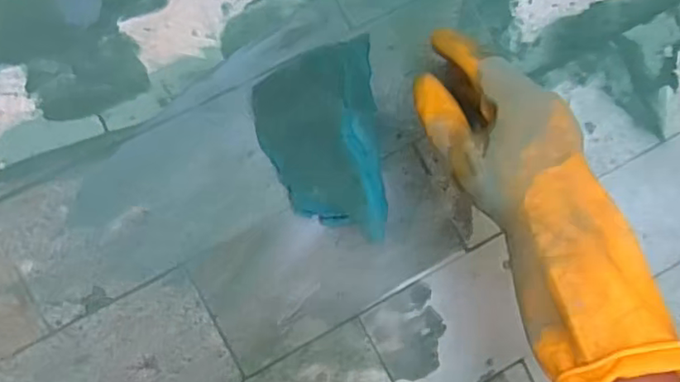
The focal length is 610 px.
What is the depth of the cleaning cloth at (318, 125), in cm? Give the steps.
Edge pixels: (352, 38), (374, 239)
True size ≈ 14.5 cm
Size in the image = sqrt((374 - 352)^2 + (239 - 38)^2) = 202 px
Distance = focal length * true size / size in the image = 610 * 14.5 / 202 = 43.8 cm
